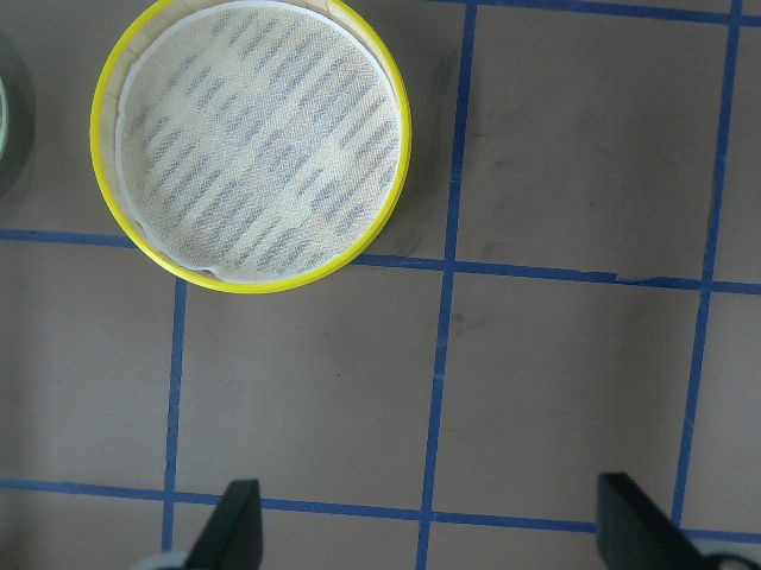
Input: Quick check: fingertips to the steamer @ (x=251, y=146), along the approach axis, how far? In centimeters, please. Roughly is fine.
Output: 26 centimeters
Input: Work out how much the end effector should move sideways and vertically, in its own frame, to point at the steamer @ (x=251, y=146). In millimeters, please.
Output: left by 111 millimeters / up by 138 millimeters
